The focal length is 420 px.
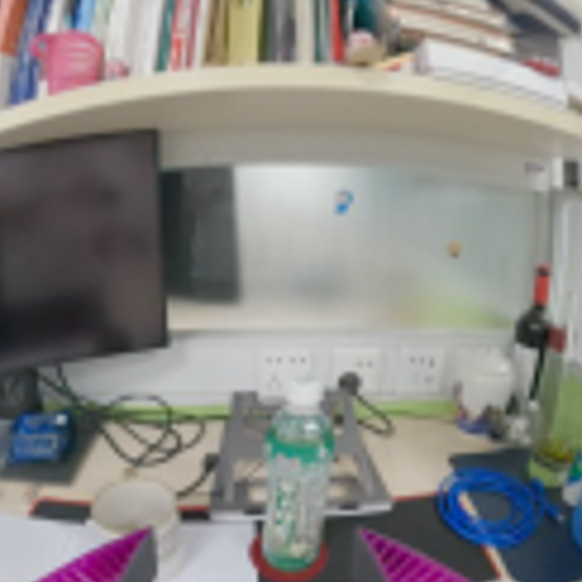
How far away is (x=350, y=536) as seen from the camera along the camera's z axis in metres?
0.415

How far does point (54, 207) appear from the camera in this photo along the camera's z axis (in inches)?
19.19

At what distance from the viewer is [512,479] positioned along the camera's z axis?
49.1 cm

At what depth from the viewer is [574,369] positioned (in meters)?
0.498

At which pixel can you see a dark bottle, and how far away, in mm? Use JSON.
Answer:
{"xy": [536, 336], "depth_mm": 599}

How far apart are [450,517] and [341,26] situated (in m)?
0.561

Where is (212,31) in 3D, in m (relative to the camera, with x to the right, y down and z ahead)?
(-0.069, -0.269, 0.356)

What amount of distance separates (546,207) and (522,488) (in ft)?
1.531

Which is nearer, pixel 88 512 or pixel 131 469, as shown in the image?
pixel 88 512

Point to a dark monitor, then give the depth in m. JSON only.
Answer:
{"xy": [2, 259], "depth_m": 0.473}

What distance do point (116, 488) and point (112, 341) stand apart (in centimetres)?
24.5

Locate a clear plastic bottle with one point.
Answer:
(288,474)

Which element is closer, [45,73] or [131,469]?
[45,73]

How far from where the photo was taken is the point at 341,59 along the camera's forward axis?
0.353 meters

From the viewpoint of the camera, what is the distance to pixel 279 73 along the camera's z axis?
34.8 centimetres

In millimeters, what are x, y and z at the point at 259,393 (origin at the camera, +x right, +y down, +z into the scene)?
(-49, 163, 653)

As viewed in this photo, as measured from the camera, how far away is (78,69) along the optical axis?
0.335m

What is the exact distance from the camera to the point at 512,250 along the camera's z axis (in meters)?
0.667

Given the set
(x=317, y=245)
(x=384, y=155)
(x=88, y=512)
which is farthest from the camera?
(x=317, y=245)

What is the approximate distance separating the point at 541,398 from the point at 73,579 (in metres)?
0.690
